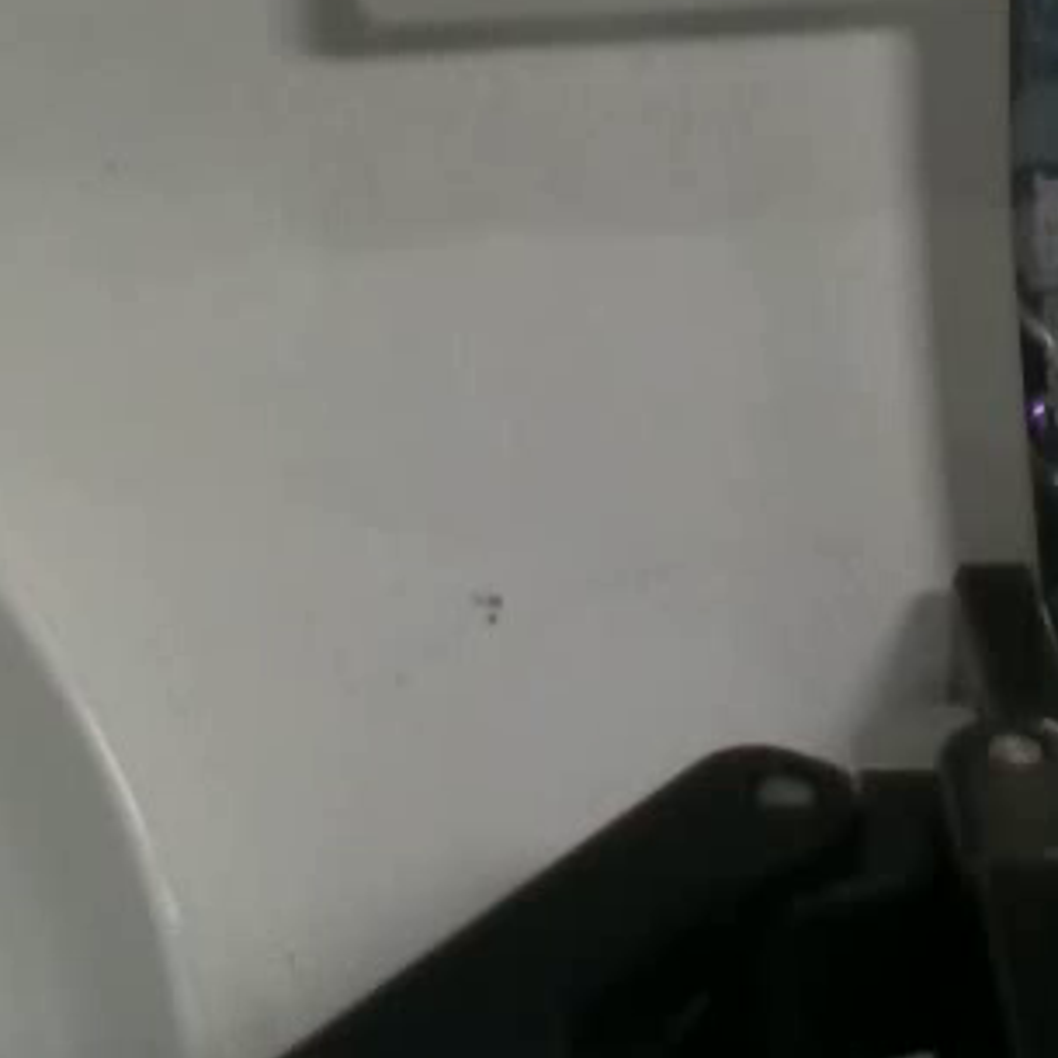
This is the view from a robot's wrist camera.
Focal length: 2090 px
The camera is twenty-one centimetres above the tabletop.
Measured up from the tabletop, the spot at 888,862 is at seven centimetres.
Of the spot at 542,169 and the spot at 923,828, the spot at 923,828 is higher.
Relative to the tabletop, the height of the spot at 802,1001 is eight centimetres.
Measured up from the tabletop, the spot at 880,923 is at eight centimetres.
